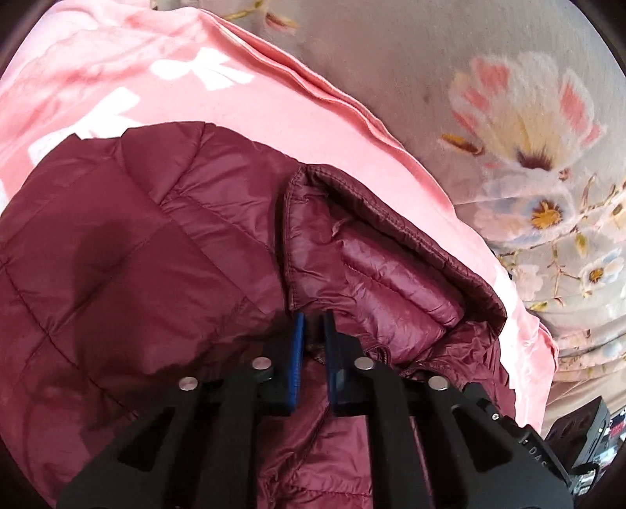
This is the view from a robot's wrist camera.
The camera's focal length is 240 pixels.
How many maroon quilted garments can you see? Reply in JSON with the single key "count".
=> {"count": 1}
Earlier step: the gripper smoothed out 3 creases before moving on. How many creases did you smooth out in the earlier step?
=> 3 creases
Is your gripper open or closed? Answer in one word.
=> Open
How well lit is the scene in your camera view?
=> Well lit, with soft shadows
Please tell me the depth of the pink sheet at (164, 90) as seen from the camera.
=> 15.4 centimetres
